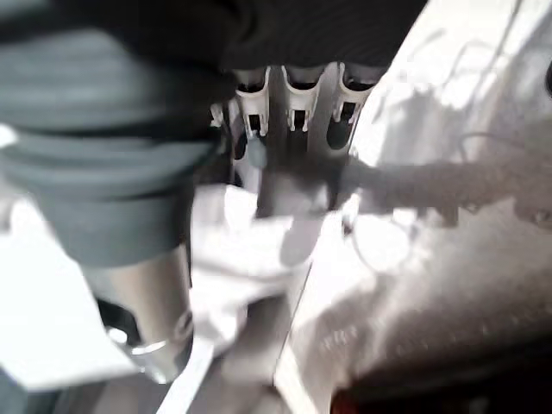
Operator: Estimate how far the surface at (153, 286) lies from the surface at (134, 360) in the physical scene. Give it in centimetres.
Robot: 2.8 centimeters
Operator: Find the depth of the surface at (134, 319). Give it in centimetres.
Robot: 7.1 centimeters
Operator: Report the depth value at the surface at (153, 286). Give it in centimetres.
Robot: 6.8 centimeters
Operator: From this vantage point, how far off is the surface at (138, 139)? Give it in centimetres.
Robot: 5.1 centimeters
